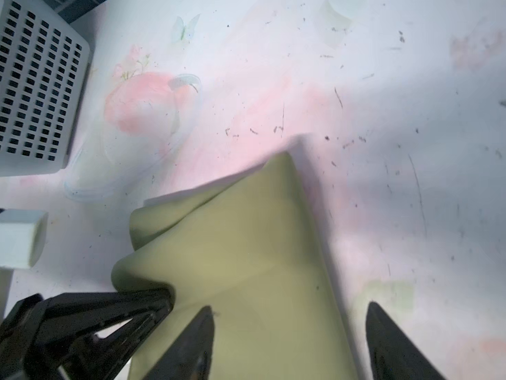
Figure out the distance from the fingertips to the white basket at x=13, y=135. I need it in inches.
Distance is 15.9in.
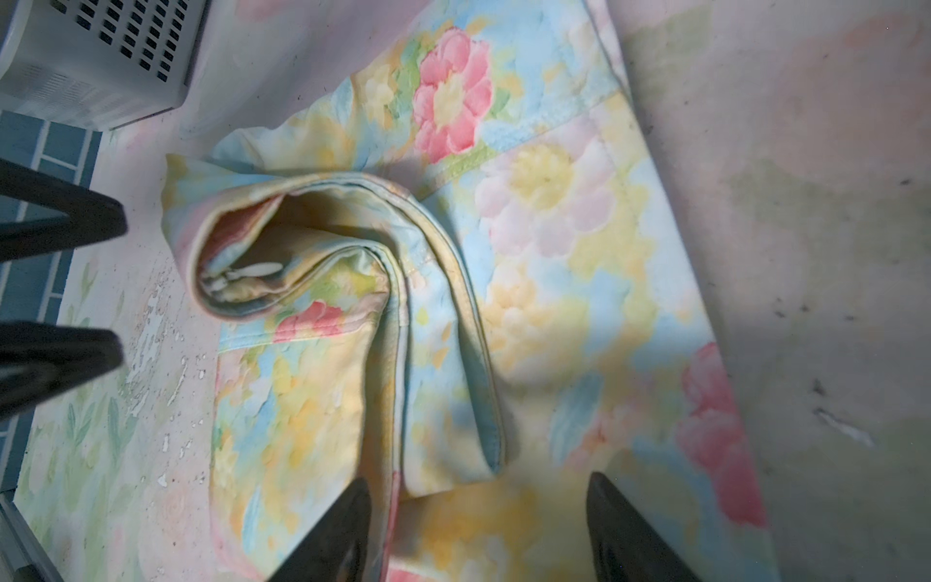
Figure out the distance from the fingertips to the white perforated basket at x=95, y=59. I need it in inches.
Distance is 17.7in.
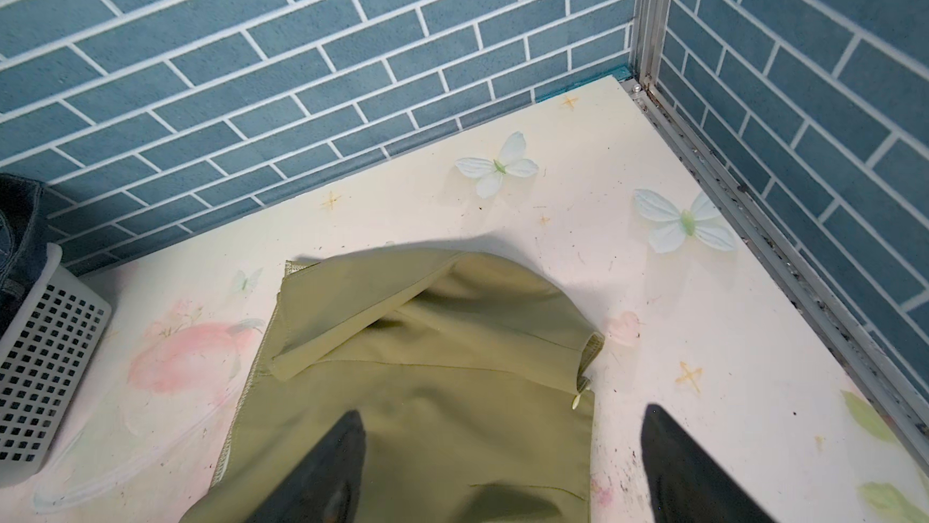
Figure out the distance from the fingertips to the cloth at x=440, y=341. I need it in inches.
Distance is 11.8in.
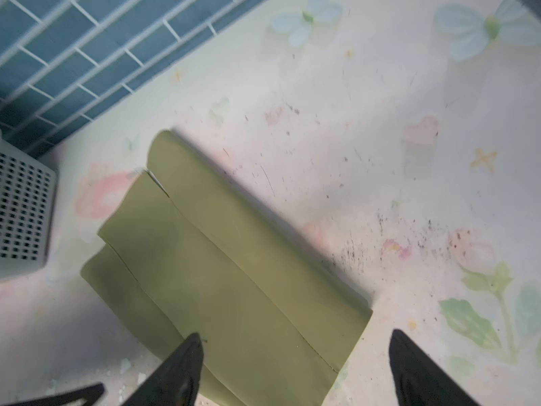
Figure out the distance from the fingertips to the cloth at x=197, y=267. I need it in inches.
Distance is 10.3in.
